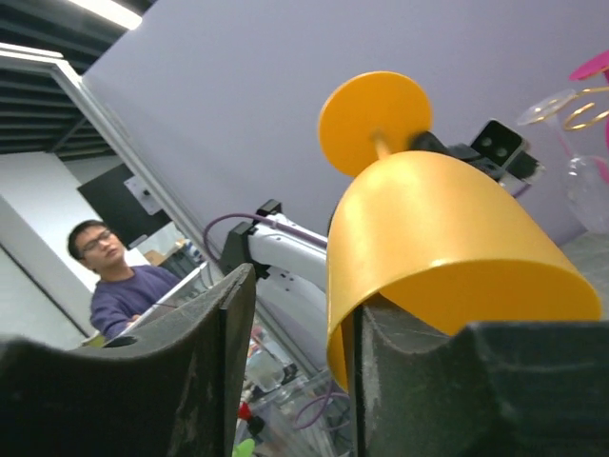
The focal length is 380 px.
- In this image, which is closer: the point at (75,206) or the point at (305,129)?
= point at (305,129)
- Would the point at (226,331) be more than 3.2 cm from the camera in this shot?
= yes
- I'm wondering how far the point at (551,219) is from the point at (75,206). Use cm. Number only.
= 395.6
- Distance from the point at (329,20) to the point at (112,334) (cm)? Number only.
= 77.8
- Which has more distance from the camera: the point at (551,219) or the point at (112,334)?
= point at (551,219)
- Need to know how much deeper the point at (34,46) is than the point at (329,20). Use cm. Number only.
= 190.1
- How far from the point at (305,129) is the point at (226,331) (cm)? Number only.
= 72.1
